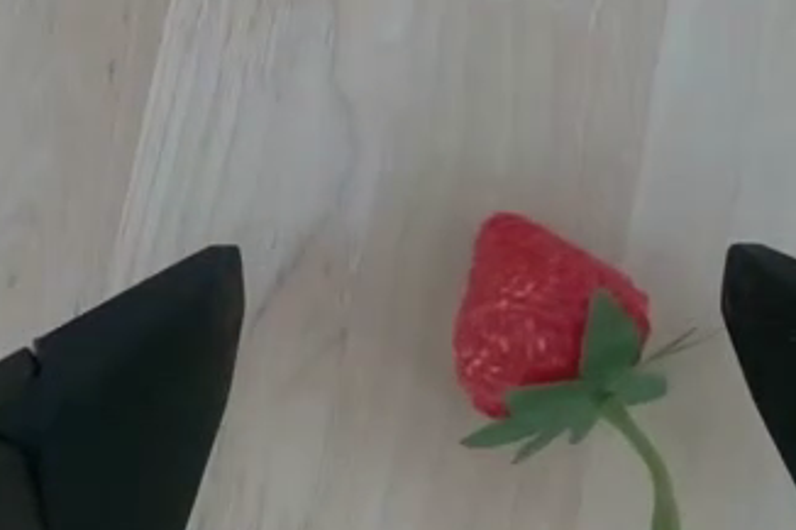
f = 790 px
- fingertip-to-red strawberry seen at 540,321 displacement (centimeters): 0.9 to the right, then 1.3 down, then 1.3 forward
